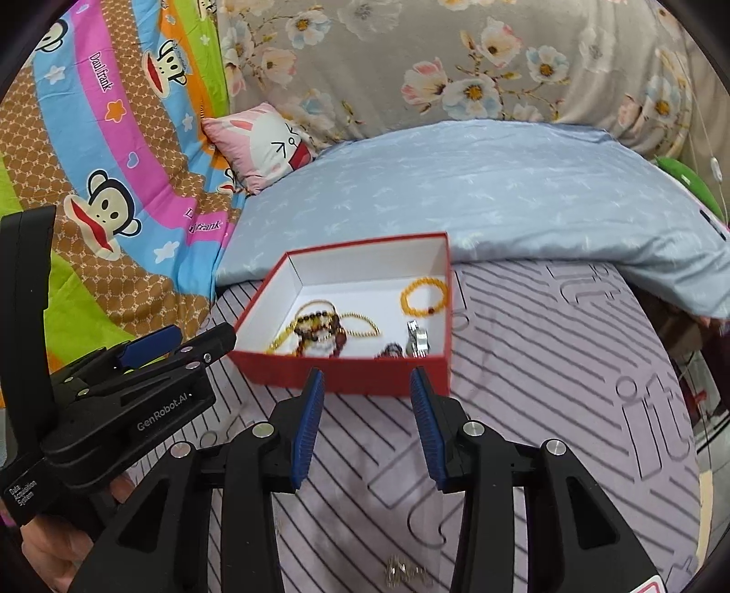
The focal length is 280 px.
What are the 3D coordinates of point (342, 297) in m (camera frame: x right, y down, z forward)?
(-0.033, -0.013, 0.385)

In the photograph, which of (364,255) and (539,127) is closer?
(364,255)

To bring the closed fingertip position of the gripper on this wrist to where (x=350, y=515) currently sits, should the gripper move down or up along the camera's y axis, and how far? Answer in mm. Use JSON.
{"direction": "down", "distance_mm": 129}

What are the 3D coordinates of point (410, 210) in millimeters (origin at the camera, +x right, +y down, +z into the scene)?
(73, -162, 452)

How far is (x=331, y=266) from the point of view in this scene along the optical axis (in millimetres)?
392

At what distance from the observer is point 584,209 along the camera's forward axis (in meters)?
0.348

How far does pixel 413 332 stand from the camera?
304 mm

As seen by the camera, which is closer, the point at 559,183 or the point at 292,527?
the point at 292,527

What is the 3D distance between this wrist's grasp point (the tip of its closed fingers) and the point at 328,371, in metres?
0.120

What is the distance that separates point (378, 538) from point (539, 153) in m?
0.846

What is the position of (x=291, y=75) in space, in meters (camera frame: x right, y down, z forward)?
(-0.284, -0.877, 0.779)

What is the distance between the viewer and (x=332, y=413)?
0.257 meters

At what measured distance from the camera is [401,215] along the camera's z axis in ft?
1.462

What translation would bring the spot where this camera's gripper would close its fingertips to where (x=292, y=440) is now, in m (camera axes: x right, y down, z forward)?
(-0.023, 0.003, -0.053)

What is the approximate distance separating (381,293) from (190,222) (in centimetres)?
51.6

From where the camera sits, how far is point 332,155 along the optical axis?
927mm

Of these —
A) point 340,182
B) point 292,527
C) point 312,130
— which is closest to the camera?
point 292,527

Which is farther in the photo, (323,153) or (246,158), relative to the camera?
(323,153)

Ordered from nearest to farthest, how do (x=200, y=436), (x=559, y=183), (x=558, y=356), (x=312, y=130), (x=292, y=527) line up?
(x=292, y=527), (x=558, y=356), (x=200, y=436), (x=559, y=183), (x=312, y=130)

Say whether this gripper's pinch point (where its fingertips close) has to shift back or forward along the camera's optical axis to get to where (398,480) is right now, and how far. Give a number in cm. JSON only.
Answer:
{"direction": "forward", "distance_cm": 6.6}

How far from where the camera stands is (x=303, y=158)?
96.3 centimetres

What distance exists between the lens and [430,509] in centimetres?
17.0

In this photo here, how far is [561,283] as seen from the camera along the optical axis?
0.291 meters

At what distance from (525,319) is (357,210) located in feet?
1.171

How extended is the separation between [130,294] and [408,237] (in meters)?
0.491

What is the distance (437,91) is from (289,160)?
600mm

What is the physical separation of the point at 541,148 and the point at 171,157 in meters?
1.037
